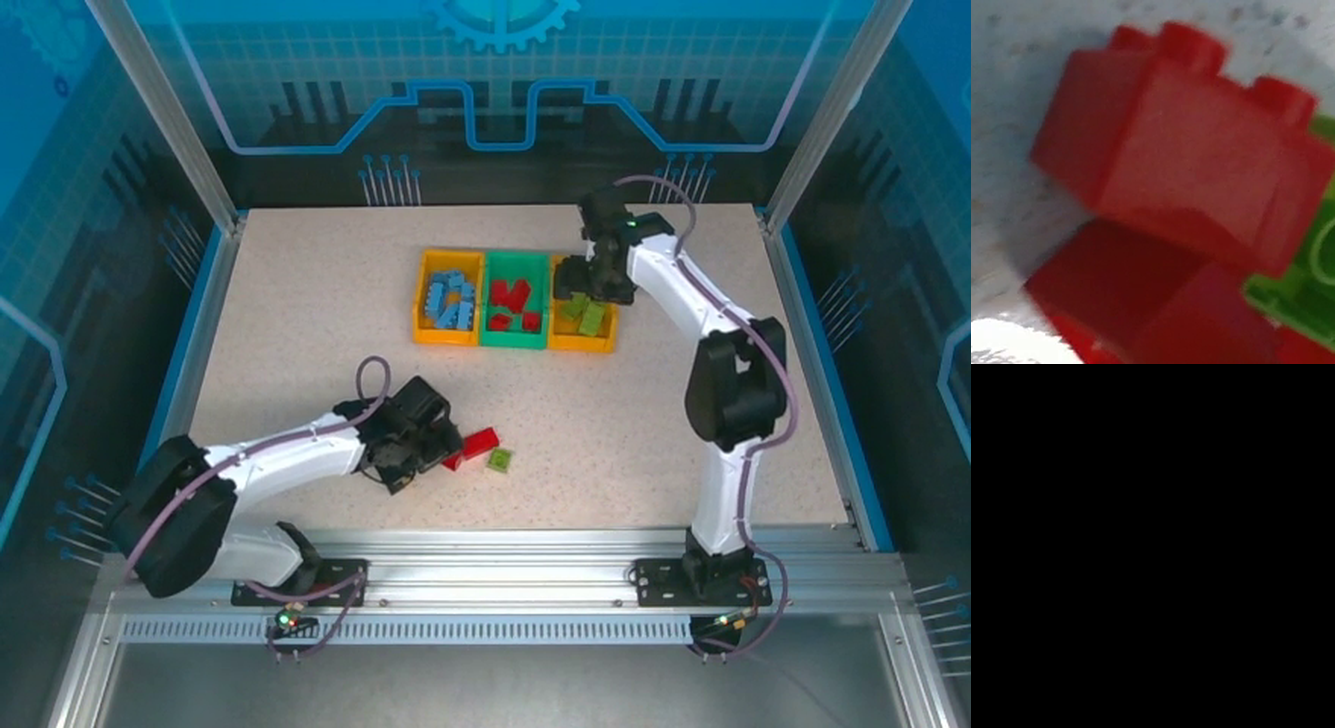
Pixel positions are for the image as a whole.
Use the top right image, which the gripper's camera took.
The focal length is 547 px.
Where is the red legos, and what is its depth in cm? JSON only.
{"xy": [1183, 165], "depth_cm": 6.5}
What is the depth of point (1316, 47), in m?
0.100
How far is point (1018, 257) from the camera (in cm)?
9.6
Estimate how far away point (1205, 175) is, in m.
0.066
